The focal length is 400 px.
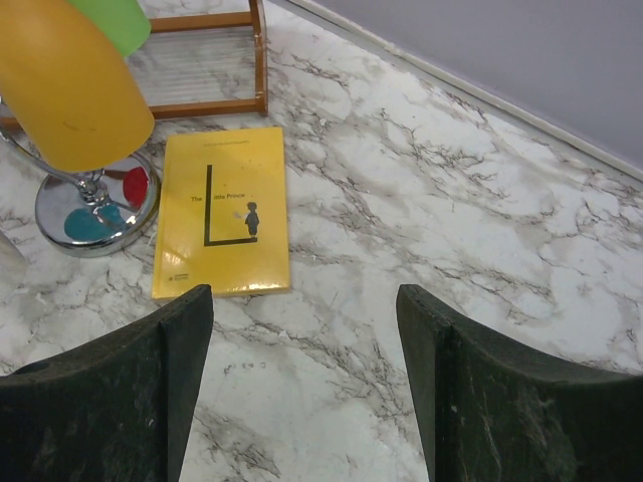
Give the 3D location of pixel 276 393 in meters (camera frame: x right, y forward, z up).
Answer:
(-0.046, 0.390, -0.149)

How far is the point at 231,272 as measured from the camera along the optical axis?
42.8 centimetres

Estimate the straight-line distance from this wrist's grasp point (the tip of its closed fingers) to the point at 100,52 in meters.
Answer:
0.220

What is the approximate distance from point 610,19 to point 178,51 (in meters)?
0.545

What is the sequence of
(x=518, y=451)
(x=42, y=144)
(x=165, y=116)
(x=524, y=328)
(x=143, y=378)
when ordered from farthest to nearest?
1. (x=165, y=116)
2. (x=524, y=328)
3. (x=42, y=144)
4. (x=143, y=378)
5. (x=518, y=451)

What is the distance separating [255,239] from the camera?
442mm

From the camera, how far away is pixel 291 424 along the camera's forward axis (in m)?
0.379

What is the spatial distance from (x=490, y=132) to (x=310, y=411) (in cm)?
40.7

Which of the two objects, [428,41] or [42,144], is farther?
[428,41]

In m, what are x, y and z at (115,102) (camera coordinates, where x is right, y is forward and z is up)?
(-0.141, 0.265, 0.095)

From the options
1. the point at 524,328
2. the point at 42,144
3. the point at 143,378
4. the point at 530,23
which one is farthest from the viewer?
the point at 530,23

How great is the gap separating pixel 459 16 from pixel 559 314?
1.254ft

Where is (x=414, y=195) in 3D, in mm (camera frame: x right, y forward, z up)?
(110, 477, 57)

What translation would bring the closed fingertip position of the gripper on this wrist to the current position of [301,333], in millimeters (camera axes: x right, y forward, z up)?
(-16, 264, -77)

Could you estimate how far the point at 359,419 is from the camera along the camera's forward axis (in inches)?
14.94

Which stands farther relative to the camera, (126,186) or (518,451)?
(126,186)

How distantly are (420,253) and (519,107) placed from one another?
10.28 inches

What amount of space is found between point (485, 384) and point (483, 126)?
0.513 metres

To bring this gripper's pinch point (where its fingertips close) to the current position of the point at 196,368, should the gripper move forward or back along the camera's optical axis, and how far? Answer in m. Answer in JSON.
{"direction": "back", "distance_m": 0.022}

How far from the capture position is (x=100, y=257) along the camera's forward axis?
17.83 inches

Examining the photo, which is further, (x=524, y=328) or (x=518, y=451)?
(x=524, y=328)

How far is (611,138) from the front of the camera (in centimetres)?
49.1

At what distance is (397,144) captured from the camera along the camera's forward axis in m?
0.508

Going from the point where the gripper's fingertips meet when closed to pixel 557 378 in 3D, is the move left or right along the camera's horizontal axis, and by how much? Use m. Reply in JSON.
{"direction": "right", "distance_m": 0.042}

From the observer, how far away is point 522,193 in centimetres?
47.6

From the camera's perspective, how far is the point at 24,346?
41.3cm

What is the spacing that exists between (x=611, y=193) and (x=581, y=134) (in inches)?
3.50
